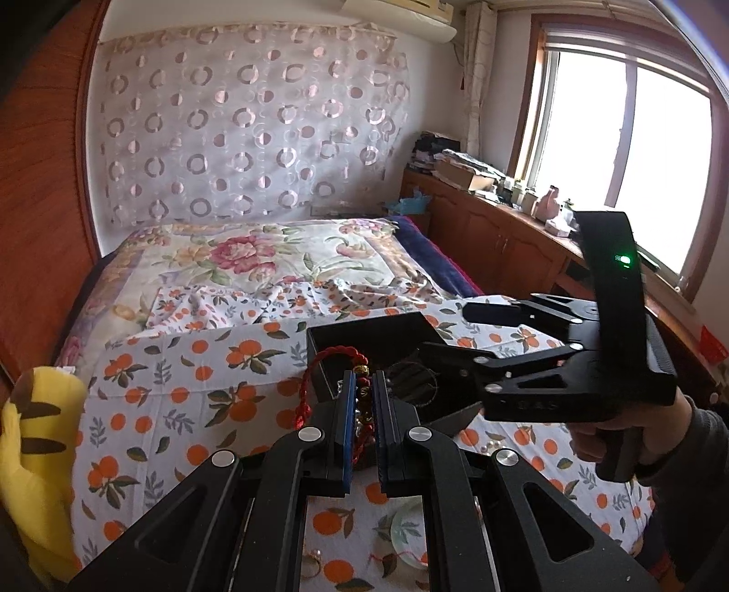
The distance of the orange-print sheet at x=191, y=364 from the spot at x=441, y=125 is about 247.9 centimeters.
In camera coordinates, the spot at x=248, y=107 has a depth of 137.3 centimeters.
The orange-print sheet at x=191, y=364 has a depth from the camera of 26.5 centimeters.
